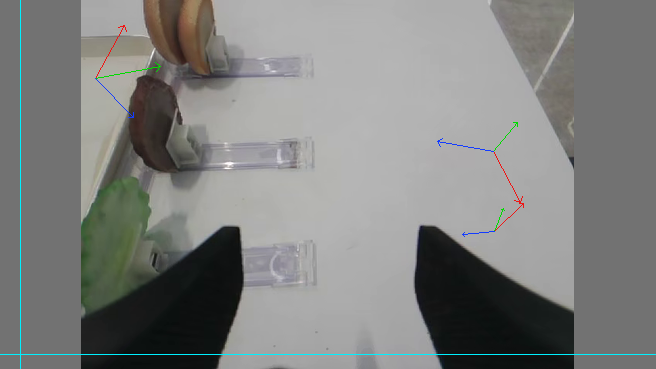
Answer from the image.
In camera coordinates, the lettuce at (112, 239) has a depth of 260 millimeters.
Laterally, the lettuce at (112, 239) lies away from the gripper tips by 148 millimeters to the left.
